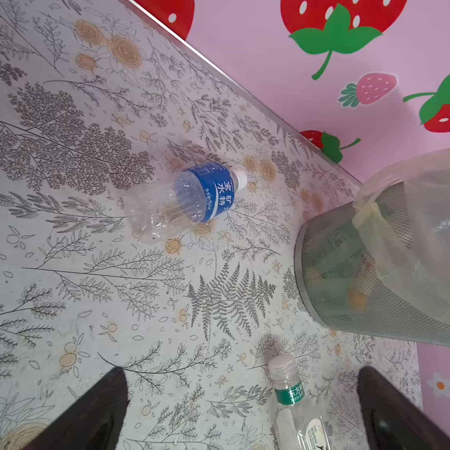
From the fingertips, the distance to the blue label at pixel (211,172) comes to 242 mm.
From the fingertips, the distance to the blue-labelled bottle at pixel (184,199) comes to 232 mm.
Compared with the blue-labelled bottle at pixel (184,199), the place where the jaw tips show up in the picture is lower.
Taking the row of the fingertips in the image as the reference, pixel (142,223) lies above it.
